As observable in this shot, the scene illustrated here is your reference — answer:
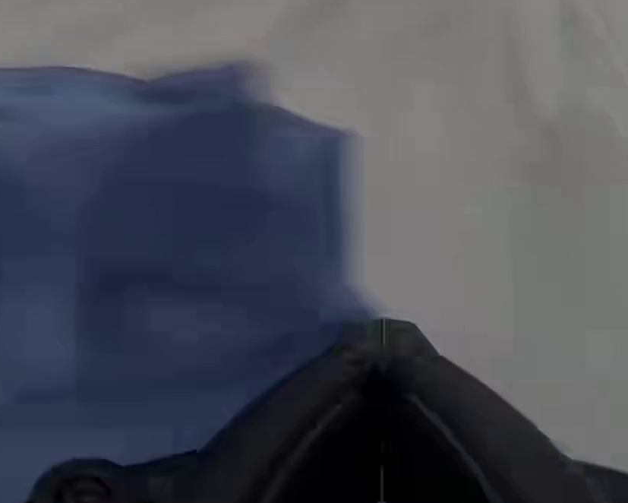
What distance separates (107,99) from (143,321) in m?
0.079

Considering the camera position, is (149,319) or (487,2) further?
(487,2)

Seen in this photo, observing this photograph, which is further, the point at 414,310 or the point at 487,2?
the point at 487,2

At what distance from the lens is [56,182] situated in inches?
5.51

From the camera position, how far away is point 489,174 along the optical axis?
16.0 cm

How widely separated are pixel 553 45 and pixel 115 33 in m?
0.216

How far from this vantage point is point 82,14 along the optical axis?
0.154 m

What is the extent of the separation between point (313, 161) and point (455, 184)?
5.5 centimetres

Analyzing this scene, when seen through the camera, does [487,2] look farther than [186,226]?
Yes

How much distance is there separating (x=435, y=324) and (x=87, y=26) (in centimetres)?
18.1

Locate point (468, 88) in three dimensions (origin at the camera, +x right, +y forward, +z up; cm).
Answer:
(6.6, 16.7, 6.9)

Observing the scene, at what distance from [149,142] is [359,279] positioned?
8.6 centimetres

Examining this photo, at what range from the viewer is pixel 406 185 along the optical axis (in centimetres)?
15.4

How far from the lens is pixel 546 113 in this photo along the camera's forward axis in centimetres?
17.0

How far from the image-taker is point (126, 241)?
14.1 centimetres

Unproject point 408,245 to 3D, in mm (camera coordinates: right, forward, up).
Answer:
(33, 150, 2)

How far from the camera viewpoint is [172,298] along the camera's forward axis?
141mm

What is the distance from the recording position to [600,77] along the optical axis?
0.183m

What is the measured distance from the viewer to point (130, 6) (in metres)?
0.158

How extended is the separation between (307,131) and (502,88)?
0.305 ft

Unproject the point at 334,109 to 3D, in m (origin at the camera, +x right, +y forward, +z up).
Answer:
(0.007, 0.156, 0.053)
